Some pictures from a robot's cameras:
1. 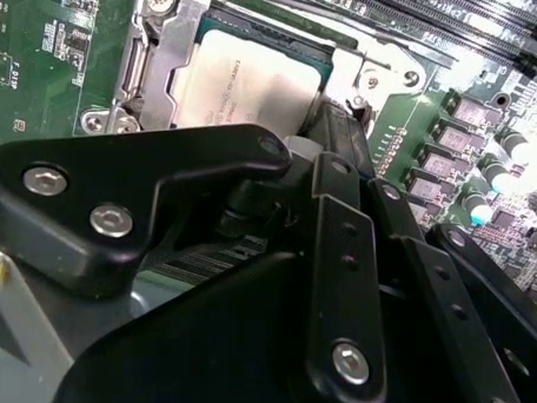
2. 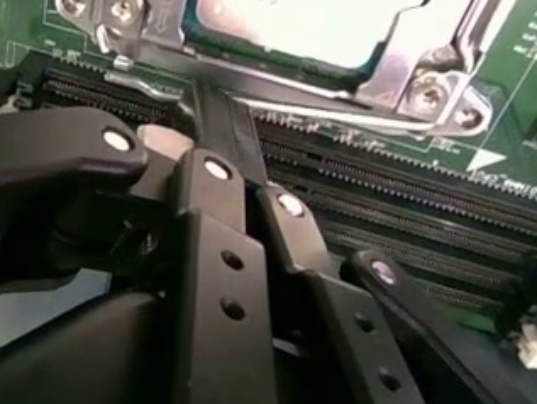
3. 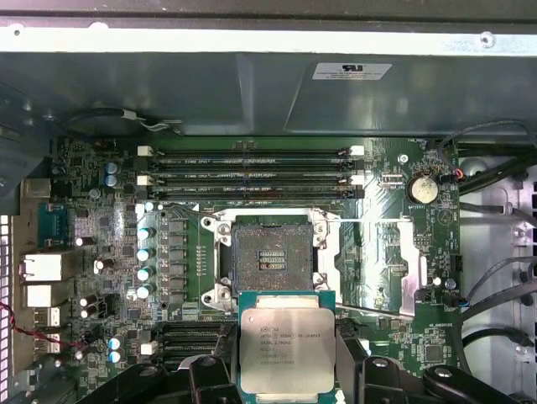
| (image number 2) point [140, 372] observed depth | 76mm. |
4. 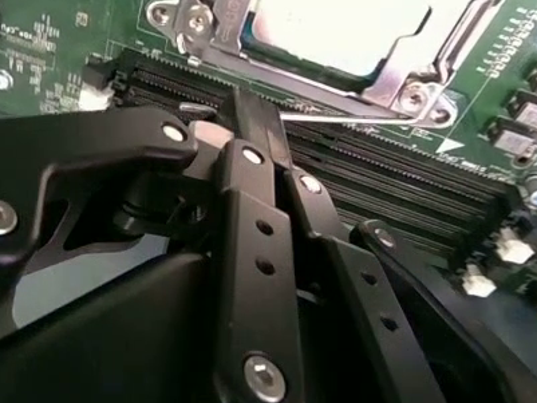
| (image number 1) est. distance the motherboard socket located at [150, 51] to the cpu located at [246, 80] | 31mm. |
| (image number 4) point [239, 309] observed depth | 72mm. |
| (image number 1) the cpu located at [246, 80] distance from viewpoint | 145mm. |
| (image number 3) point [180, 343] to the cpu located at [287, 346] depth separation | 89mm. |
